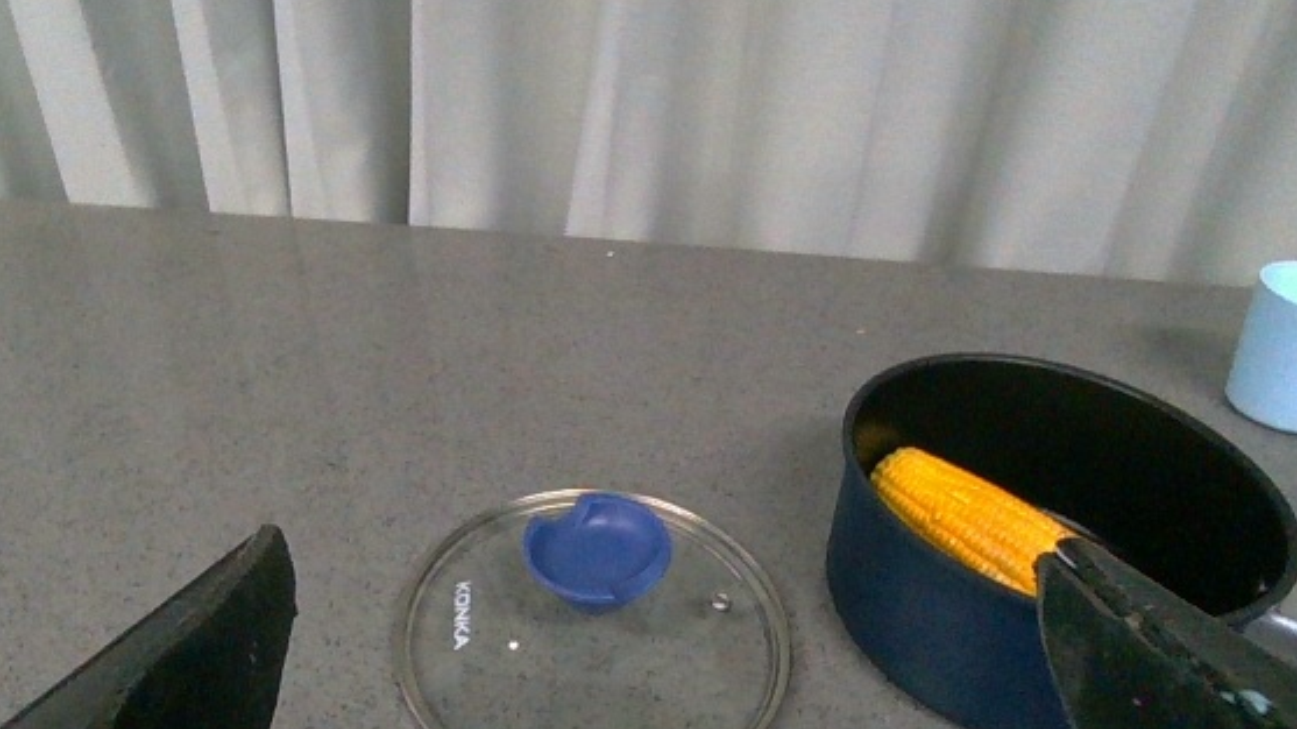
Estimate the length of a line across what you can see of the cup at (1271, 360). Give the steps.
True size ≈ 9.6 cm
Opposite edges: (1271, 264), (1271, 427)
Apparent size = 427 − 264 = 163 px
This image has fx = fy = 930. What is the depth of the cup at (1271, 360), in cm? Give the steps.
Distance = focal length × true size / apparent size = 930 × 9.6 / 163 = 54.8 cm
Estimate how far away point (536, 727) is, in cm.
36.3
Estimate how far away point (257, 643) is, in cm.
9.0
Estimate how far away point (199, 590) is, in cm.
8.6
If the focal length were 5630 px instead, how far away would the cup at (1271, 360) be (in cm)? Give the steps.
Distance = focal length × true size / apparent size = 5630 × 9.6 / 163 = 331.6 cm
